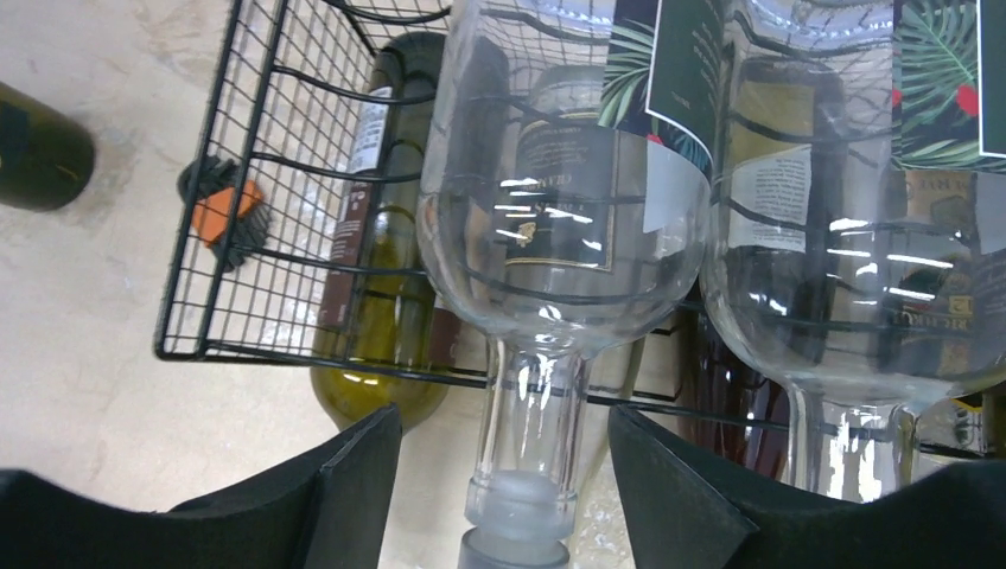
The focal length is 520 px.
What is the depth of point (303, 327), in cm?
33.1
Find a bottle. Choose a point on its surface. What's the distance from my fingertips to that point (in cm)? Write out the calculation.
Where the fingertips would meet: pixel (504, 417), depth ≈ 14.6 cm
Bottle: pixel (46, 147), depth ≈ 33.2 cm
Forward = object depth - fingertip depth = 33.2 - 14.6 = 18.6 cm
Right of the fingertips ≈ -30.1 cm
Down from the fingertips ≈ -12.9 cm
Total distance = √(forward² + right² + down²) = √(18.6² + (-30.1)² + (-12.9)²) = 37.7 cm
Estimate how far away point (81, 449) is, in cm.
33.4
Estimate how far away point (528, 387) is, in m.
0.152
